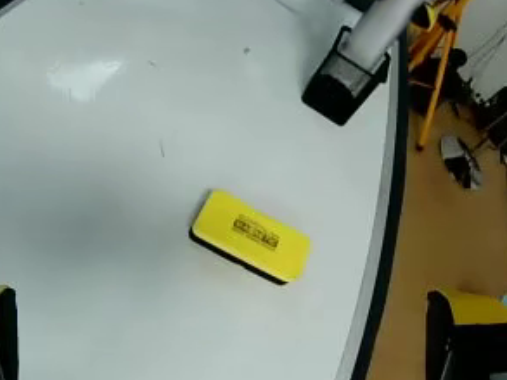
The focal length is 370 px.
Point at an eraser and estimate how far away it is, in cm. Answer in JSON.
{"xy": [251, 239], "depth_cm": 32.0}
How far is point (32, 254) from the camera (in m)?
0.278
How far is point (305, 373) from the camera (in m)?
0.281
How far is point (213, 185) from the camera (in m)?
0.375
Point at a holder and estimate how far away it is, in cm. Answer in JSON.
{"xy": [346, 82], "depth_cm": 44.3}
